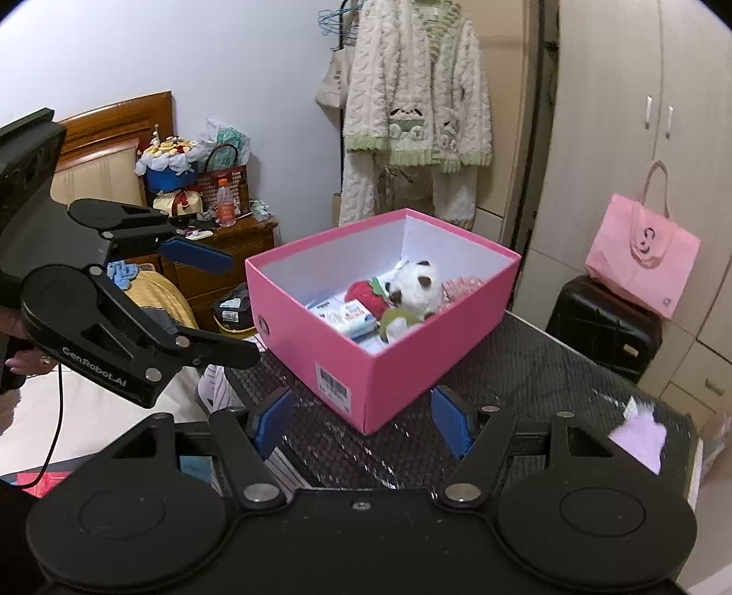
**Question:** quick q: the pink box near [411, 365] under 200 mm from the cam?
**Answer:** no

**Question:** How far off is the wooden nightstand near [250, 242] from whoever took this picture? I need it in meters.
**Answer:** 1.163 m

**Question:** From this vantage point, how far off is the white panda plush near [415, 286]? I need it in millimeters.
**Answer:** 434 mm

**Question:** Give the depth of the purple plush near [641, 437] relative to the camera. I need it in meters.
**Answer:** 0.247 m

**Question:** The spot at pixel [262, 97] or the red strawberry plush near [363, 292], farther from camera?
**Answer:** the spot at pixel [262, 97]

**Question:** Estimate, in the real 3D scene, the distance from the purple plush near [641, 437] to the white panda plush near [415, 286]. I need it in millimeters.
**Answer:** 332 mm

